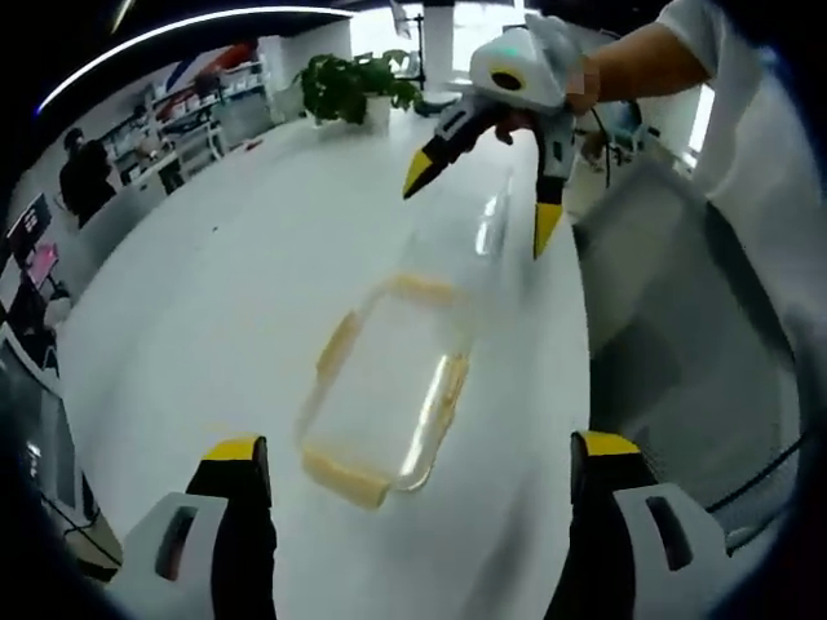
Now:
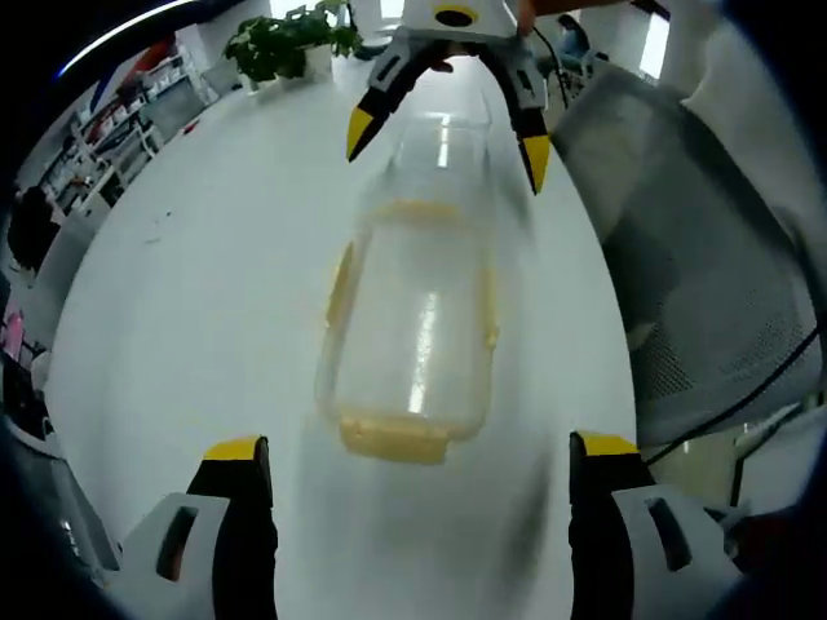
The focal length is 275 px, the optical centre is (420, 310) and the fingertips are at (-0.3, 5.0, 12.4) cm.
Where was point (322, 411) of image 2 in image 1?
[295, 443]
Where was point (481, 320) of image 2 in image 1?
[445, 399]
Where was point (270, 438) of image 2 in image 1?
[267, 439]
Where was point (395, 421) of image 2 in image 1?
[351, 465]
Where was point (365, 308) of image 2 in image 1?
[352, 366]
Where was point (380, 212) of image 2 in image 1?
[389, 283]
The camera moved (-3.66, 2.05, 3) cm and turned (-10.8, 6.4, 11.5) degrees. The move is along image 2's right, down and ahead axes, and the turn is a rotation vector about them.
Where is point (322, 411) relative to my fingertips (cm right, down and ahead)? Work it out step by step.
In image 1: (295, 443)
Lens distortion: too large to triangulate
Estimated depth ≈ 16.6 cm
Right of the camera ≈ -6.5 cm
Down from the camera ≈ 6.7 cm
Offset = (right, down, depth) − fingertips = (-6.5, 6.7, 16.6) − (-0.3, 5.0, 12.4) = (-6.2, 1.7, 4.2) cm
Between the fingers? no
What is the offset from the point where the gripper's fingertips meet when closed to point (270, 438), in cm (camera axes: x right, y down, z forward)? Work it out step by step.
In image 1: (267, 439)
Lens distortion: too large to triangulate
Estimated depth ≈ 15.6 cm
Right of the camera ≈ -10.5 cm
Down from the camera ≈ 8.9 cm
Offset = (right, down, depth) − fingertips = (-10.5, 8.9, 15.6) − (-0.3, 5.0, 12.4) = (-10.2, 3.9, 3.2) cm
Between the fingers? no
